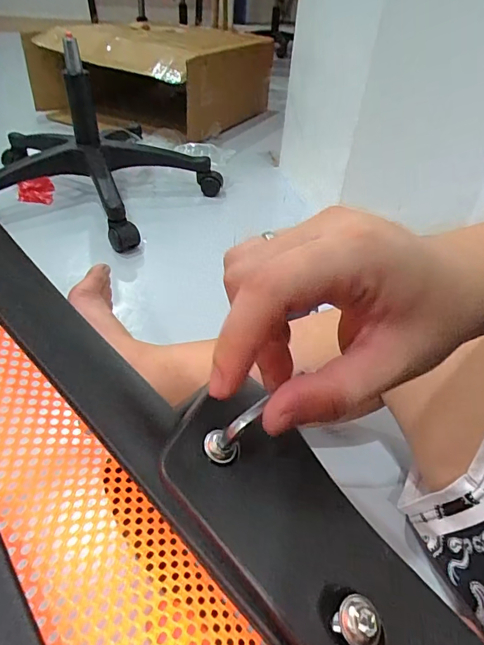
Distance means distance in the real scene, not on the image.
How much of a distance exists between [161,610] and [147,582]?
0.01 m

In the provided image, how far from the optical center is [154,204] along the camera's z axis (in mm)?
950

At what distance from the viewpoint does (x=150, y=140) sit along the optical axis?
114.6 cm

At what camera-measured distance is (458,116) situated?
0.68m

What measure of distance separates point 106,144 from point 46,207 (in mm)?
190

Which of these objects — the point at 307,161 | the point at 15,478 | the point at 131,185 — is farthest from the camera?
the point at 131,185

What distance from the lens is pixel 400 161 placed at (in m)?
0.76

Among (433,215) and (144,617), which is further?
(433,215)

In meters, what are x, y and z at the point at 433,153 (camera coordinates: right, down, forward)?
(0.343, -0.301, 0.750)

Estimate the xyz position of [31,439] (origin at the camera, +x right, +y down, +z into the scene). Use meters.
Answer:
(-0.080, 0.044, 0.159)

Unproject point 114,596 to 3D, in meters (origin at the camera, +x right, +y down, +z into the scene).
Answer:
(-0.040, 0.085, 0.130)

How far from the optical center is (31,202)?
0.93 metres

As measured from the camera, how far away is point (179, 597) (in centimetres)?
13.3

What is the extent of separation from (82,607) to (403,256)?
149mm

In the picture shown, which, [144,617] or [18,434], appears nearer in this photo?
[144,617]

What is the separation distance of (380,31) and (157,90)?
1.03 meters

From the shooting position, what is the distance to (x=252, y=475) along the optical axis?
15.4 cm

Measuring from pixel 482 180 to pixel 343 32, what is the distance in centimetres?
54.4

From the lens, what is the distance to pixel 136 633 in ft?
0.40

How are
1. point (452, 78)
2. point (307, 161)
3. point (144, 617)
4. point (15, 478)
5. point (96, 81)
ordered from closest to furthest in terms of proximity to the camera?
1. point (144, 617)
2. point (15, 478)
3. point (452, 78)
4. point (307, 161)
5. point (96, 81)

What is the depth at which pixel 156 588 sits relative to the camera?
0.441 ft

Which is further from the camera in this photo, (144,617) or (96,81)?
(96,81)

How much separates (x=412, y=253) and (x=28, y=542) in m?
0.16
